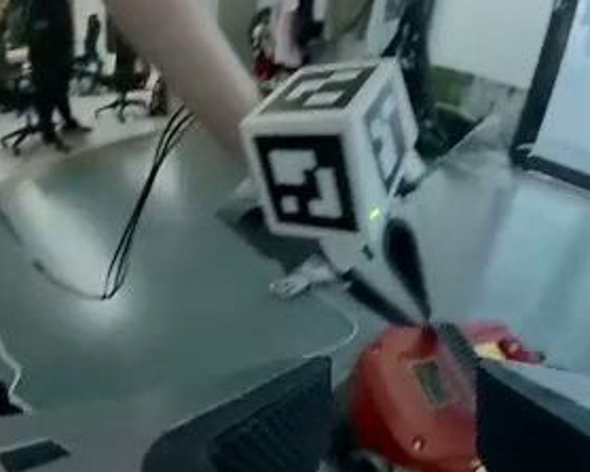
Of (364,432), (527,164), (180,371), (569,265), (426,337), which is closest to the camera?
(364,432)

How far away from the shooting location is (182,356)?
80.5cm

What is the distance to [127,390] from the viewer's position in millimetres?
725

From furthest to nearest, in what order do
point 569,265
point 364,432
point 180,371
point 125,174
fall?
1. point 125,174
2. point 569,265
3. point 180,371
4. point 364,432

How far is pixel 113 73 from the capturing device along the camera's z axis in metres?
2.844

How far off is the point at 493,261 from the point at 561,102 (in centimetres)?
158.8

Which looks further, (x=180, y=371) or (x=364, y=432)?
(x=180, y=371)

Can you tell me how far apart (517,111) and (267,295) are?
2242 millimetres

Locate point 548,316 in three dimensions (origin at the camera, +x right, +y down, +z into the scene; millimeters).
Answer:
(878, 317, 894)

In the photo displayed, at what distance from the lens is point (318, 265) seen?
1.064m

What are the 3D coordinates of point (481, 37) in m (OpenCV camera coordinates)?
(1.305, -1.499, 1.824)

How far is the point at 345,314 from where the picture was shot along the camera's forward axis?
916 mm

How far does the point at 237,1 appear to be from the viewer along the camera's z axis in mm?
2438

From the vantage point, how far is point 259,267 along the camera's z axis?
106.1 cm

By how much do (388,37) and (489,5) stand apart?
0.900 metres

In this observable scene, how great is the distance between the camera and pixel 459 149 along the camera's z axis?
6.367 ft

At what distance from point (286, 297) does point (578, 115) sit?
235.1 cm

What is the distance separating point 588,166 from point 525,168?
1.672ft

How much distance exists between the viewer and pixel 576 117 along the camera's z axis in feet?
5.272

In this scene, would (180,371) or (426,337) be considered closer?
(426,337)

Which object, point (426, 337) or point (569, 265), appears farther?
point (569, 265)

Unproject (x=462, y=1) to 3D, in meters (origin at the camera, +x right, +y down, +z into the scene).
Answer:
(1.145, -1.779, 1.790)

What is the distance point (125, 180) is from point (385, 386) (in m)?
1.535
